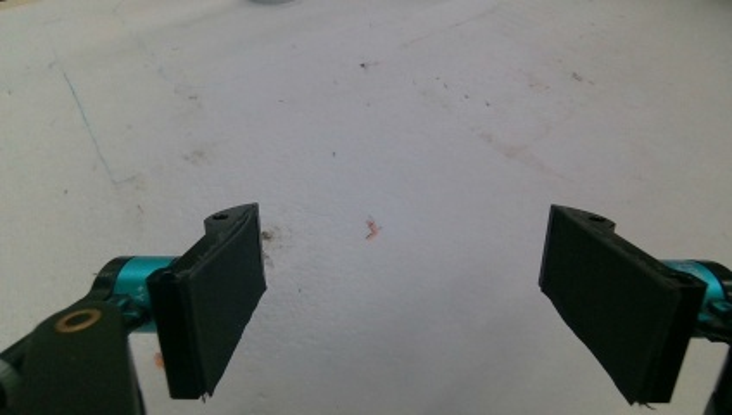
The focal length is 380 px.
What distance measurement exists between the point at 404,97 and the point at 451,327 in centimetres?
15.9

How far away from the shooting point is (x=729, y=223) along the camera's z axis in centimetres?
18.4

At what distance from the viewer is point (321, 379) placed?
136 millimetres

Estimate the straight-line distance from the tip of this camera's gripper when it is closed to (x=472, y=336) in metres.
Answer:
0.06

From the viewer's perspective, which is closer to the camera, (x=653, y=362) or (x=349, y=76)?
(x=653, y=362)

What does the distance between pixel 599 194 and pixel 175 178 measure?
22.6cm

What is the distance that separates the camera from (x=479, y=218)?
0.607 ft

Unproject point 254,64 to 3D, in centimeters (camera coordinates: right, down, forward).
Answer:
(-8.3, -10.6, 27.8)

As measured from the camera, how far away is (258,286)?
0.10 m

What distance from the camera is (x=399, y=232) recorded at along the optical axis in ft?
0.59

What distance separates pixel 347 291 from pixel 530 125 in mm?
160

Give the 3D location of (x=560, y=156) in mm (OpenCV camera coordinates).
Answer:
(112, -30, 216)

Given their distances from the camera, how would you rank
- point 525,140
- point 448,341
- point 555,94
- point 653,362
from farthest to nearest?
point 555,94, point 525,140, point 448,341, point 653,362

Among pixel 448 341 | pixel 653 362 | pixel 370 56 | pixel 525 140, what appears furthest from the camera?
pixel 370 56

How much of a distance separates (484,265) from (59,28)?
1.261 ft

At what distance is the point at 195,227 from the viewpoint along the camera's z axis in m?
0.18

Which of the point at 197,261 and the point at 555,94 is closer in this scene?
the point at 197,261

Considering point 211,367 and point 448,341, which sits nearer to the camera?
point 211,367

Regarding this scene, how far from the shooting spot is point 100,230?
0.18 metres

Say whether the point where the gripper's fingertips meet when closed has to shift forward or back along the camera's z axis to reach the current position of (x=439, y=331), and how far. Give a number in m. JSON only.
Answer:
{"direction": "forward", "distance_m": 0.035}

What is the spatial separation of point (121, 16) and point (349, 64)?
21.8 cm

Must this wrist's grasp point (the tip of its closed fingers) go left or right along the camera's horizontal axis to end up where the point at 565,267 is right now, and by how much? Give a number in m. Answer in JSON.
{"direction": "right", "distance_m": 0.040}

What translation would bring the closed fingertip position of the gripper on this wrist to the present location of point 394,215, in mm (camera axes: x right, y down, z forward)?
(4, -4, 72)

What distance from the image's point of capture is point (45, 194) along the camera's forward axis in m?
0.19

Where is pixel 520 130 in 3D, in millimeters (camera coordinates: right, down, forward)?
(95, -48, 230)

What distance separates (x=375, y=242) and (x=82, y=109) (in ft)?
0.70

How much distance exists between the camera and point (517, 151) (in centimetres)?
21.8
